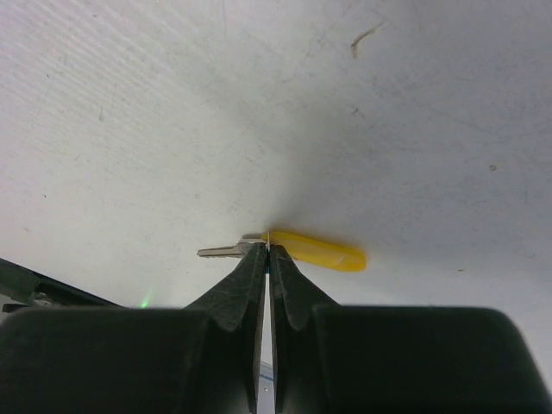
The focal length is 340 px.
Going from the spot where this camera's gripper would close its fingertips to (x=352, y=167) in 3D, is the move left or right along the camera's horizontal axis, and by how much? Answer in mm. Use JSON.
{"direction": "right", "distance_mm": 28}

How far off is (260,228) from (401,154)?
7.2cm

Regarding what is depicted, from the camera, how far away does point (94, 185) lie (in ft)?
0.49

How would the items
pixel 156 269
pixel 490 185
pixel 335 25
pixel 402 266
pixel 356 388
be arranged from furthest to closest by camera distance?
pixel 156 269
pixel 402 266
pixel 490 185
pixel 335 25
pixel 356 388

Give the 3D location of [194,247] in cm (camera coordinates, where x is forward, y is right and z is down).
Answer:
(18.2, -4.3, 2.2)

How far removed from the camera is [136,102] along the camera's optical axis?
104mm

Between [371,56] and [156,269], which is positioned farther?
[156,269]

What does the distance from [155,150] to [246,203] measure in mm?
40

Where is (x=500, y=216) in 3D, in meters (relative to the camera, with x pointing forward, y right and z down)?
(0.113, 0.076, 0.004)

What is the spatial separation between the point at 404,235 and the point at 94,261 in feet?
0.67

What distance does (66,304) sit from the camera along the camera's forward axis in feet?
1.04

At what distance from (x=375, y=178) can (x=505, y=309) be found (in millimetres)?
119

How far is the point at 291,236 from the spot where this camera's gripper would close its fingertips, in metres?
0.01

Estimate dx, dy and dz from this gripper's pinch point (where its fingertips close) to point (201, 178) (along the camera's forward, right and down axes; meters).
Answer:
(-0.019, -0.025, -0.029)

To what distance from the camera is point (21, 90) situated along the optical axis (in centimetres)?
10.9

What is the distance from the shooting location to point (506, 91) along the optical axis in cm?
7.8

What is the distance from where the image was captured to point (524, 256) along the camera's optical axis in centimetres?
12.9

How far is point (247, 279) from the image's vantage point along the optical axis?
97 mm

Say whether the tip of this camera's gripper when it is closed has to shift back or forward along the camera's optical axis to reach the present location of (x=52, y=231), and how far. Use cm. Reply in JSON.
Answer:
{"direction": "forward", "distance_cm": 5.4}

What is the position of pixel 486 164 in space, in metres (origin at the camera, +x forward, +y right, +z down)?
(0.096, 0.061, -0.012)

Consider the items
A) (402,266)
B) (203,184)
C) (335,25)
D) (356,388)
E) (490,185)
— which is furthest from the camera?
(402,266)

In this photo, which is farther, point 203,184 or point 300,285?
point 203,184

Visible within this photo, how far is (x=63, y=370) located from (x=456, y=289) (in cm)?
17.1

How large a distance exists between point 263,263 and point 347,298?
0.10m

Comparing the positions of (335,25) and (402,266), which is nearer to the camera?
(335,25)

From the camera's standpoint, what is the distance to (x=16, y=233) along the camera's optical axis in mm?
219

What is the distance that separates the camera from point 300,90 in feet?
0.29
